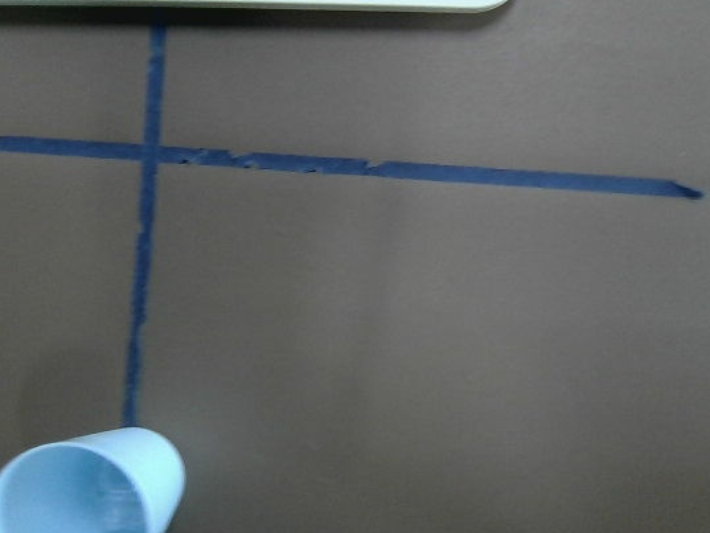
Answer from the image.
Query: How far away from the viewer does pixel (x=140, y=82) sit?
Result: 14.5 in
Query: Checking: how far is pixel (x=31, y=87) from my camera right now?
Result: 14.6 in
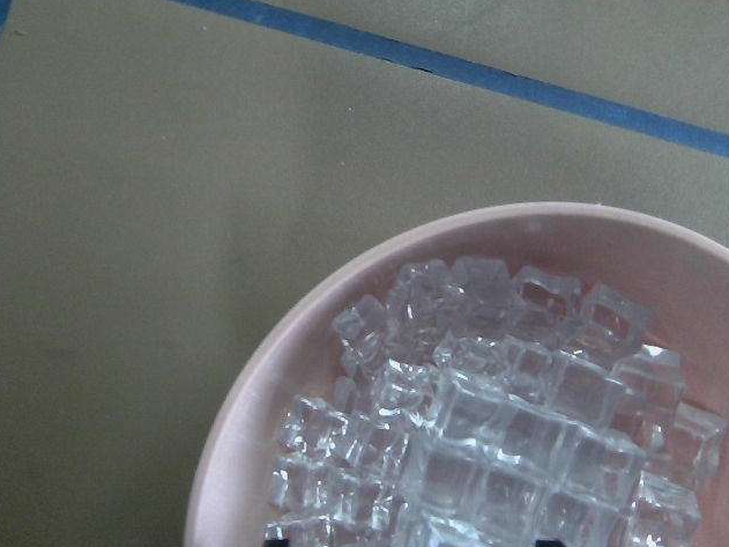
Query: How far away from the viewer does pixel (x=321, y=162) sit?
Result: 9.6 in
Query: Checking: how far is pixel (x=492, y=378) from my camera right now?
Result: 7.7 in
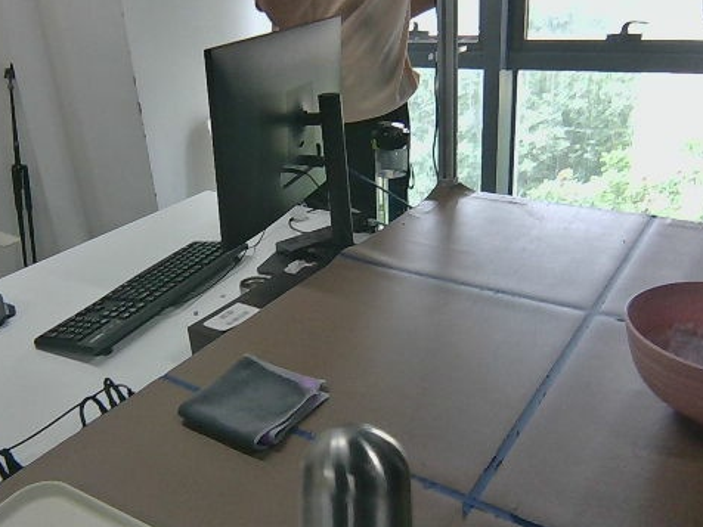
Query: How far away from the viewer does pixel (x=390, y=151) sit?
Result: 57.2 in
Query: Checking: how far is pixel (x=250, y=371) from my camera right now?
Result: 31.8 in
